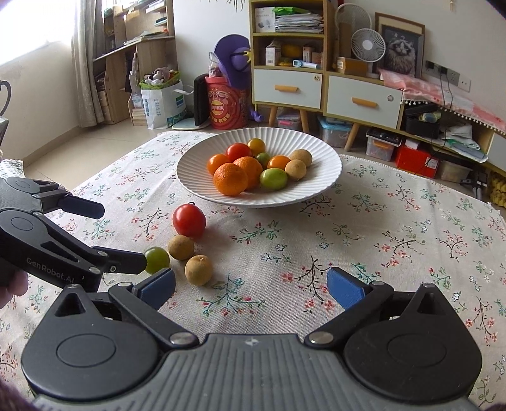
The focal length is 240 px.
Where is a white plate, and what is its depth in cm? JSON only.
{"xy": [281, 142], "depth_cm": 34.7}
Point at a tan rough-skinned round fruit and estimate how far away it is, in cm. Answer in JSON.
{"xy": [199, 267], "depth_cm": 18.7}
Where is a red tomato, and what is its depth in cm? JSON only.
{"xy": [188, 218], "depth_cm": 22.4}
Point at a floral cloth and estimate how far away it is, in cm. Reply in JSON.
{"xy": [392, 226], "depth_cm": 24.3}
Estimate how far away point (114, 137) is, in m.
1.517
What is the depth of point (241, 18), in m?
1.033
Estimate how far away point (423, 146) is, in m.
0.888
